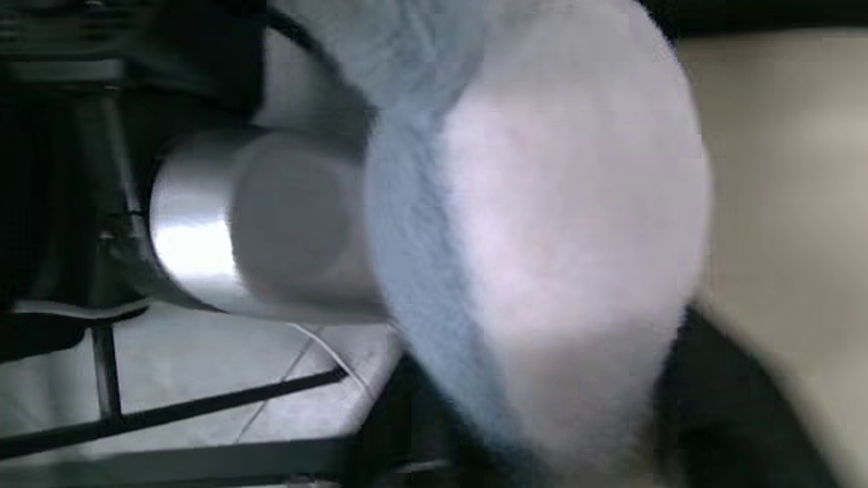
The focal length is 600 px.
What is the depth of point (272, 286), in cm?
26.2
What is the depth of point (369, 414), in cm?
6.7
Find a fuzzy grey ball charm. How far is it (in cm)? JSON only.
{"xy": [530, 219], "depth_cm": 5.6}
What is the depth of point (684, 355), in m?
0.07
